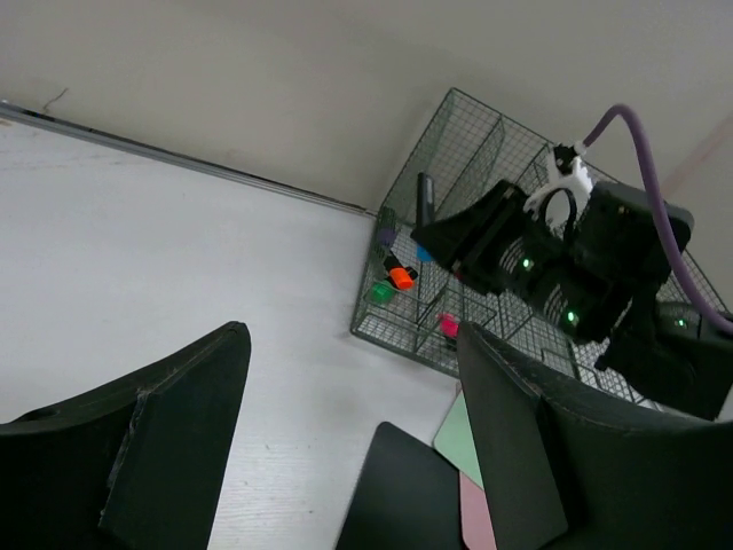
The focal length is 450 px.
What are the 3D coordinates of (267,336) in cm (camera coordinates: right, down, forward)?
(-12.0, 6.4, 52.5)

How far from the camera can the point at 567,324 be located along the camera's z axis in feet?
1.108

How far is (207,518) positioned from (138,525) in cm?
3.6

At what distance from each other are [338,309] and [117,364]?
0.270 metres

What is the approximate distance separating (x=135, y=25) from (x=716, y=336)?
680 millimetres

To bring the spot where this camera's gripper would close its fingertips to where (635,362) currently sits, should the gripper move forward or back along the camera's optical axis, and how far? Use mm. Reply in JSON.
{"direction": "forward", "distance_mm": 161}

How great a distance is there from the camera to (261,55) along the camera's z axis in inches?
23.60

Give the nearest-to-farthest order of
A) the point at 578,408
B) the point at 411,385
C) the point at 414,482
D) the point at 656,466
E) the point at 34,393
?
the point at 656,466
the point at 578,408
the point at 34,393
the point at 414,482
the point at 411,385

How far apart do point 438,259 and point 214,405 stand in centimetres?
34.5

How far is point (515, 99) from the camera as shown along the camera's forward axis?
703mm

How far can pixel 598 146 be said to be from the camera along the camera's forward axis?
30.93 inches

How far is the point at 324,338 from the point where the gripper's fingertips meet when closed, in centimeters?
41.8

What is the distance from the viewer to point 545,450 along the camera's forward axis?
0.075 meters

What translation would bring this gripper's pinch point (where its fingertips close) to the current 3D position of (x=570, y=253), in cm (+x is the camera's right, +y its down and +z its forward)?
(15.8, -3.7, 18.8)

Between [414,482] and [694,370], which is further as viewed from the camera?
[414,482]

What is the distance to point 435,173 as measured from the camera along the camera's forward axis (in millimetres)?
764

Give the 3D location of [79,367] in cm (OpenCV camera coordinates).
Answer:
(-26.9, 8.0, 41.1)

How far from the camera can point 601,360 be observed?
0.325 metres

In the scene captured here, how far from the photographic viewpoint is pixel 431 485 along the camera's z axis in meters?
0.485

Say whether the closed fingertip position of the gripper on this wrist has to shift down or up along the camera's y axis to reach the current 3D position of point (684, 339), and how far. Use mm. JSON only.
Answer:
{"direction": "down", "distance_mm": 23}

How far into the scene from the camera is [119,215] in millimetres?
551

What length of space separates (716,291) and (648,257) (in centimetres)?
63.4

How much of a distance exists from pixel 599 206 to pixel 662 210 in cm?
3.7

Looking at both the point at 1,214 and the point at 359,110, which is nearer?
the point at 1,214

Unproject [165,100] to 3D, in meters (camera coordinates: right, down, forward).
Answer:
(-0.286, -0.254, 0.623)

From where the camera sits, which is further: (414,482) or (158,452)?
(414,482)

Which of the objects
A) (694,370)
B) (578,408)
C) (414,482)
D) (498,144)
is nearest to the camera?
(578,408)
